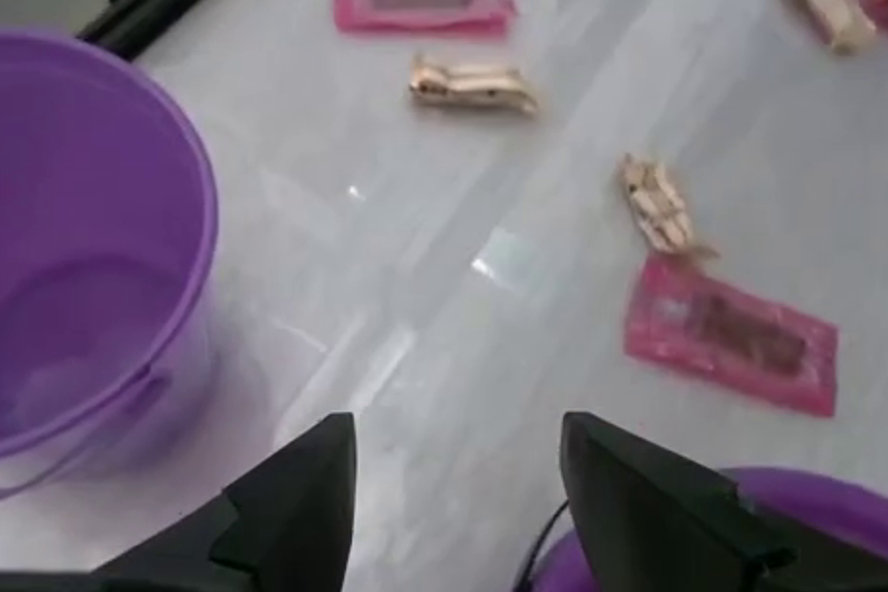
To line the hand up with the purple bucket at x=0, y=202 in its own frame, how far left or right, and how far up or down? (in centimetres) left by 17.2cm, up by 2.3cm
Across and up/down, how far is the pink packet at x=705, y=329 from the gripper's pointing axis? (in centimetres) right by 14.3cm, down by 4.7cm
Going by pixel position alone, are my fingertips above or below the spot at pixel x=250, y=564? above
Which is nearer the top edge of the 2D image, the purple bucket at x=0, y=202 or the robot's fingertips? the purple bucket at x=0, y=202
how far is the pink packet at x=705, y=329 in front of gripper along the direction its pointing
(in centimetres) 20.6cm
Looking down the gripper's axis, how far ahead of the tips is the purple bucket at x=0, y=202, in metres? 0.157m
